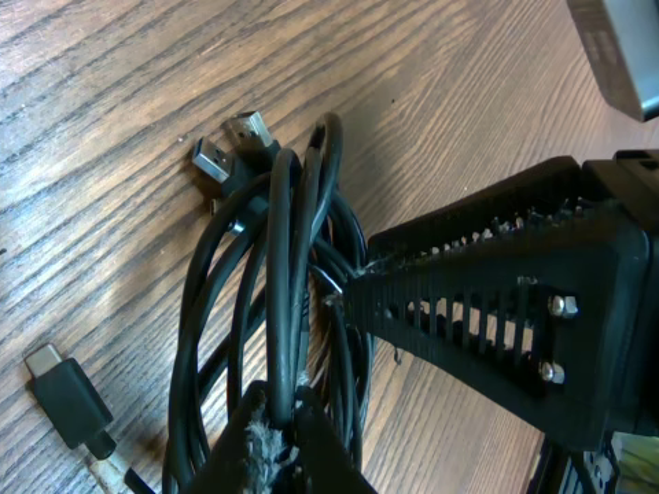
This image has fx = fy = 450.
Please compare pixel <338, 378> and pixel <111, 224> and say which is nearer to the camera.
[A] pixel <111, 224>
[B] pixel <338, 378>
A
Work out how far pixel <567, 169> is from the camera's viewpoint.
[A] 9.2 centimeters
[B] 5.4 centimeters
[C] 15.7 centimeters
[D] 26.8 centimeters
C
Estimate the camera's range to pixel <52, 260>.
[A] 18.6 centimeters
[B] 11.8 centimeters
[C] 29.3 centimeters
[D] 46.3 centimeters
B
